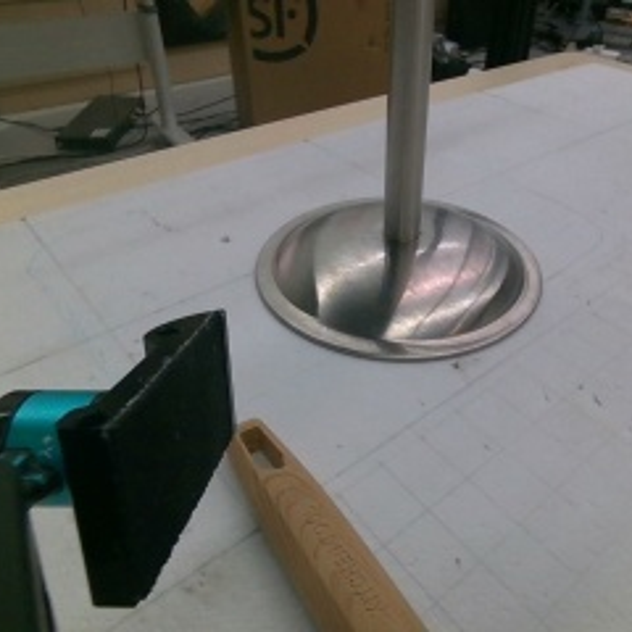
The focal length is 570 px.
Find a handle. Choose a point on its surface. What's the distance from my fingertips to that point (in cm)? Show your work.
Where the fingertips would meet: pixel (438, 354), depth ≈ 11.4 cm
Handle: pixel (319, 541), depth ≈ 16.3 cm
Forward = object depth - fingertip depth = 16.3 - 11.4 = 4.9 cm
Right of the fingertips ≈ -3.0 cm
Down from the fingertips ≈ 5.7 cm
Distance = √(forward² + right² + down²) = √(4.9² + (-3.0)² + 5.7²) = 8.1 cm
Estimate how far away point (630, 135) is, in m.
0.47
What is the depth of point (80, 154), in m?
1.85
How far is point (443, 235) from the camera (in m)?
0.32
